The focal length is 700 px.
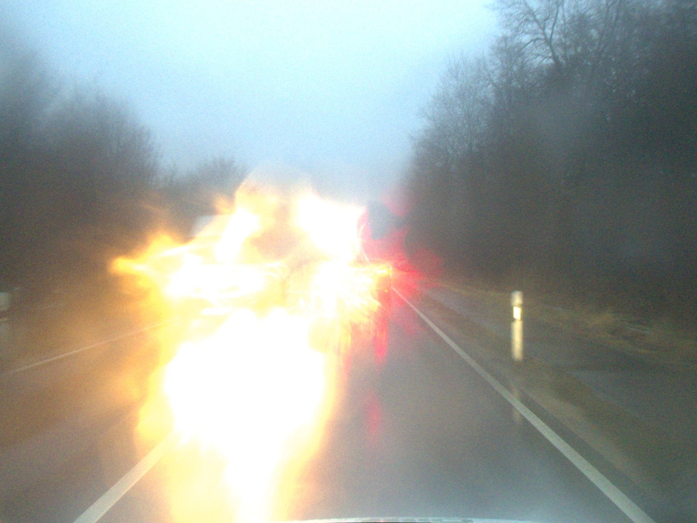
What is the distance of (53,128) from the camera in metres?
25.3

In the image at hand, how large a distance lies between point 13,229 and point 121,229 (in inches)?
534

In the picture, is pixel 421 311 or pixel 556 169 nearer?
pixel 421 311

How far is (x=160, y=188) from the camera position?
3535 cm

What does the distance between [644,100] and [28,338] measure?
19.0 m

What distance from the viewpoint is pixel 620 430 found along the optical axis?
656cm

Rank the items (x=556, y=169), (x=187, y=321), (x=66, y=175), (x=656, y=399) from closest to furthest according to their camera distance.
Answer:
(x=656, y=399), (x=187, y=321), (x=66, y=175), (x=556, y=169)

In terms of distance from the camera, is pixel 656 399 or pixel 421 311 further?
pixel 421 311

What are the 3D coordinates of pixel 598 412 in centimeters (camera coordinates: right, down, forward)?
(264, 152, 732)

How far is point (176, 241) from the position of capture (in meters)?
35.8

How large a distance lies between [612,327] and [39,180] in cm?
1754

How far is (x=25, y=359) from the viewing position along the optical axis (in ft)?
38.1

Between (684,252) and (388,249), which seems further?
(684,252)

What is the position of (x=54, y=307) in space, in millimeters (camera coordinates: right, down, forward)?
(-4755, 699, 11623)

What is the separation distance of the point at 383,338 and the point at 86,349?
1021 cm

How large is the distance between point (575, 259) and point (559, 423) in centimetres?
3305

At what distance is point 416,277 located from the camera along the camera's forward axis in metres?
21.2

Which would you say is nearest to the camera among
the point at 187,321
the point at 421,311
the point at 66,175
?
the point at 187,321

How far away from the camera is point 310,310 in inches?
836

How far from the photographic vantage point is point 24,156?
77.1ft

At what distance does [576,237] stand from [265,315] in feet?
83.6

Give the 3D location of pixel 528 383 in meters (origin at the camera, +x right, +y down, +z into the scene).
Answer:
(2.35, 1.52, 9.08)

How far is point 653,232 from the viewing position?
27512mm
